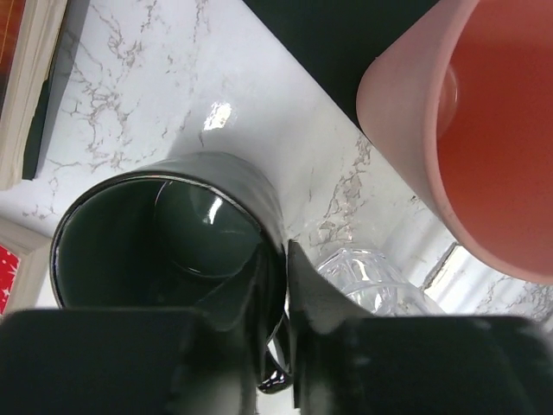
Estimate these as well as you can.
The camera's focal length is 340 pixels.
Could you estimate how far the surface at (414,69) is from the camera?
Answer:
Approximately 8.3 centimetres.
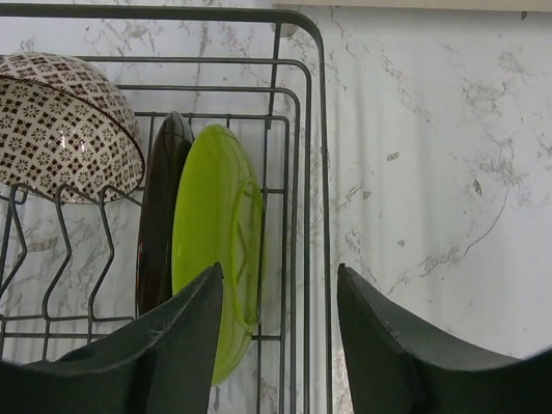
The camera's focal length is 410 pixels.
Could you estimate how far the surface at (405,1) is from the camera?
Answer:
Approximately 30.9 centimetres.
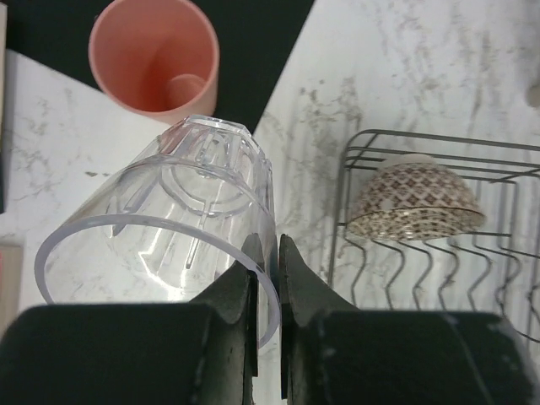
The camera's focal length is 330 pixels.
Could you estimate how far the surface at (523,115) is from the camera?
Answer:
Approximately 38.9 centimetres.
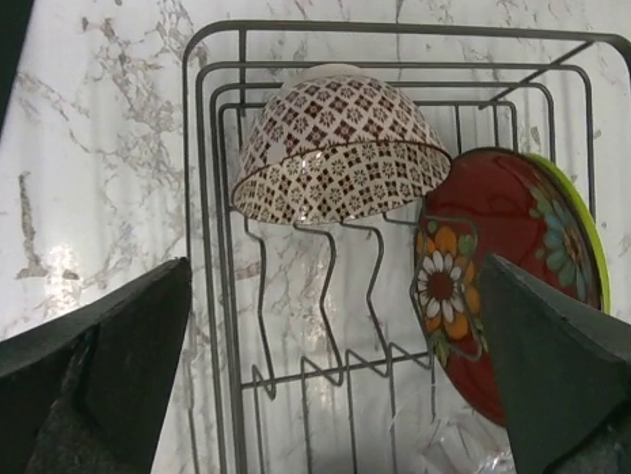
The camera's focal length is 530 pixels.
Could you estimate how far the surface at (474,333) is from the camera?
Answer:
Approximately 32.8 centimetres.
